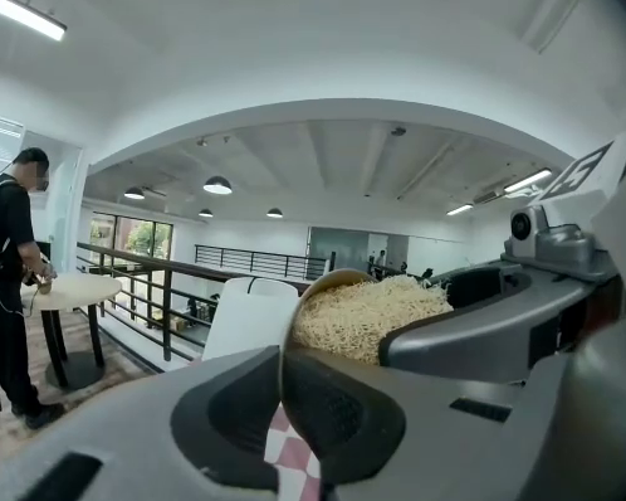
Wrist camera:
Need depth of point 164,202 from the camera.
4.7 m or so.
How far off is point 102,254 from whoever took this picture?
Its depth is about 1.4 m.
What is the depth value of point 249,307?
Its depth is about 0.3 m.
